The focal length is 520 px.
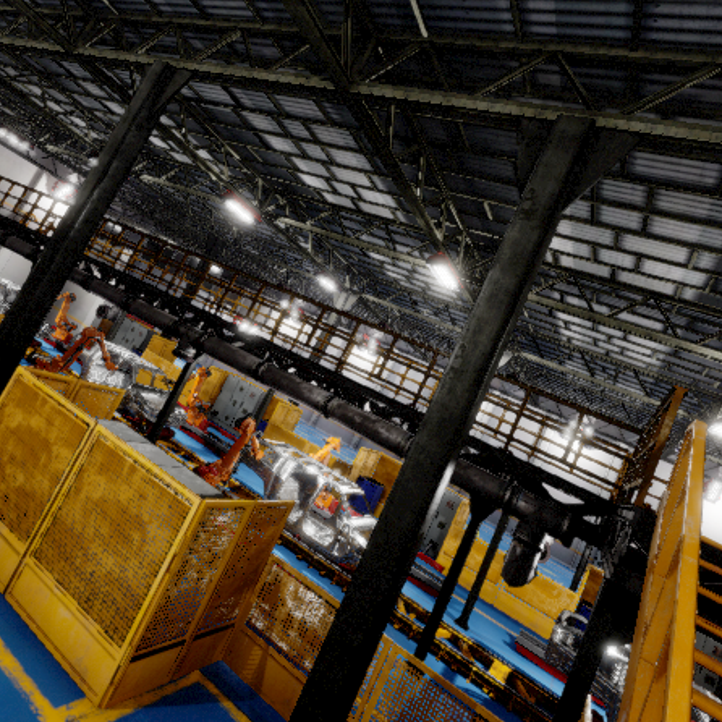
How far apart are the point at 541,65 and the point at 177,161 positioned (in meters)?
17.0

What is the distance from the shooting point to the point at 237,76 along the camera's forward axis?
8527 millimetres

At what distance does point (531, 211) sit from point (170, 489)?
523 cm

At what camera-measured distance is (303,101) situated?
10.8m

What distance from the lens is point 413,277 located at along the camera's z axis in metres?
21.0

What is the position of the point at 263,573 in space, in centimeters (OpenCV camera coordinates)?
(-136, 288, 751)

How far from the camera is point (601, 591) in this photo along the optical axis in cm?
549

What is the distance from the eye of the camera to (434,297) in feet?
74.4

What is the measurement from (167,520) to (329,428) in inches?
1350

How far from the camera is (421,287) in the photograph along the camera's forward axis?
21986 mm

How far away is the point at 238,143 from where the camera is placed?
48.9 feet

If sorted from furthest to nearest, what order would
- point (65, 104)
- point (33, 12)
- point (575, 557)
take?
1. point (575, 557)
2. point (65, 104)
3. point (33, 12)

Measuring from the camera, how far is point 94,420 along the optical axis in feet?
22.1

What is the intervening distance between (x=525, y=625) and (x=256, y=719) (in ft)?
37.9

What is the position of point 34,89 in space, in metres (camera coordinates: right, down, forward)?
(-12.94, -10.81, 19.45)

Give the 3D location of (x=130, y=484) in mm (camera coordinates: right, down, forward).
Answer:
(-2709, 1409, 6263)

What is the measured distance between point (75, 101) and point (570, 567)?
34.2 m

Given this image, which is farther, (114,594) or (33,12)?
(33,12)

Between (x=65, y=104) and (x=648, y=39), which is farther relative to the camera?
(x=65, y=104)

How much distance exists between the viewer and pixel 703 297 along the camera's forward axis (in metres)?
11.5

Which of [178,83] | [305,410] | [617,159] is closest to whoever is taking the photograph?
[617,159]

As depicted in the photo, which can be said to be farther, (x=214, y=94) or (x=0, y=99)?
(x=0, y=99)

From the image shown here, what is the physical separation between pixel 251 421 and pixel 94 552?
5559 mm
